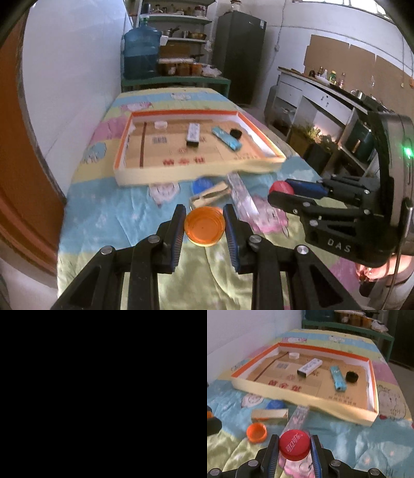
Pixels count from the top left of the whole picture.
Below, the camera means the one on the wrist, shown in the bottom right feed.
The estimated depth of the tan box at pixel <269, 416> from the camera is 18.9 cm.
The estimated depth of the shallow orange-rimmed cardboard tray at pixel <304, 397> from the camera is 20.8 cm.
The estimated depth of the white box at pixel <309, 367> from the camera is 30.5 cm.
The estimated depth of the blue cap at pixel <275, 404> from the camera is 21.3 cm.
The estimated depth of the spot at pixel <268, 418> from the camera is 18.8 cm.
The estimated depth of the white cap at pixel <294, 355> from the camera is 36.4 cm.
